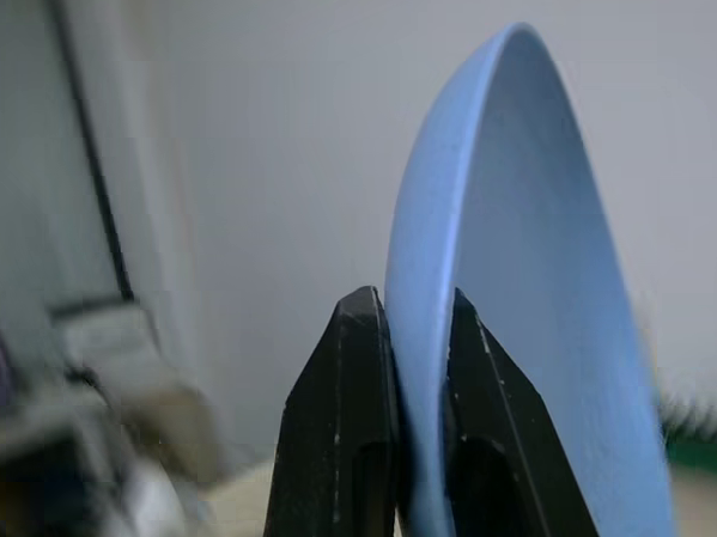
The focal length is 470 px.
The image puts the spot at pixel (425, 148) at a depth of 3.3 inches.
Comparing the spot at pixel (406, 365) with the spot at pixel (321, 26), the nearer to the camera is the spot at pixel (406, 365).
Along the camera's viewing axis, the spot at pixel (497, 383) is 2.5 inches out.
The spot at pixel (369, 315) appears at a camera distance of 2.9 inches.
From the lens, the spot at pixel (614, 396) is about 7.6 inches away.
